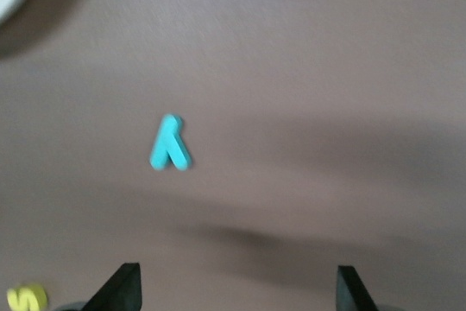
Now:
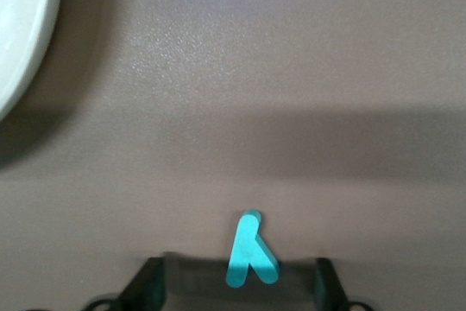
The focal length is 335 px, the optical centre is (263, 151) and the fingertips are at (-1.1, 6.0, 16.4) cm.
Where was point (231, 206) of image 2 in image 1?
[161, 110]
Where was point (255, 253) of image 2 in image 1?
[172, 146]
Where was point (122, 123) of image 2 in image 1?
[91, 38]
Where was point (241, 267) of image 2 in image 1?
[161, 153]
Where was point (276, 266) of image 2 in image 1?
[188, 160]
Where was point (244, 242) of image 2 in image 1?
[165, 136]
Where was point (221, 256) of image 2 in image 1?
[149, 146]
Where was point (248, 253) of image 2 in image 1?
[168, 145]
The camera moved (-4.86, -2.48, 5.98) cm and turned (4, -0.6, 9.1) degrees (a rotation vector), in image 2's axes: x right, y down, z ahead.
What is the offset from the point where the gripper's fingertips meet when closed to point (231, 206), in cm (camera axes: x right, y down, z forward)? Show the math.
Same point in image 1: (161, 110)
Lens distortion: small
Corrected for the turn = (161, 110) rotated by (-4, 0.6, -9.1) degrees = (162, 150)
Disparity in x = 162 - 231 = -69 px
Pixels from centre = 162 - 263 = -101 px
Depth = (focal length × move right - pixels from centre × move ahead) / disparity = (335 × (-4.86) - (-101) × 5.98) / (-69) = (-1628.1 - (-603.98)) / (-69) = -1024.12 / (-69) = 14.8 cm
Right of the camera = (x - centre x) × depth / focal length = (231 - 263) × 14.8 / 335 = -1.4 cm
Down from the camera = (y - centre y) × depth / focal length = (206 - 151) × 14.8 / 335 = 2.4 cm
From the fingertips = (right, down, depth) - fingertips = (-1.4, 2.4, 14.8) - (-1.1, 6.0, 16.4) = (-0.3, -3.6, -1.6) cm
Between the fingers? no
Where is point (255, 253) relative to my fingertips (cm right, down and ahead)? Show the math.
Same point in image 1: (172, 146)
Lens distortion: small
Corrected for the turn = (172, 146) rotated by (-4, 0.6, -9.1) degrees = (178, 183)
Disparity in x = 178 - 255 = -77 px
Pixels from centre = 178 - 263 = -85 px
Depth = (focal length × move right - pixels from centre × move ahead) / disparity = (335 × (-4.86) - (-85) × 5.98) / (-77) = (-1628.1 - (-508.3)) / (-77) = -1119.8 / (-77) = 14.5 cm
Right of the camera = (x - centre x) × depth / focal length = (255 - 263) × 14.5 / 335 = -0.3 cm
Down from the camera = (y - centre y) × depth / focal length = (253 - 151) × 14.5 / 335 = 4.4 cm
From the fingertips = (right, down, depth) - fingertips = (-0.3, 4.4, 14.5) - (-1.1, 6.0, 16.4) = (0.8, -1.6, -1.9) cm
Between the fingers? maybe
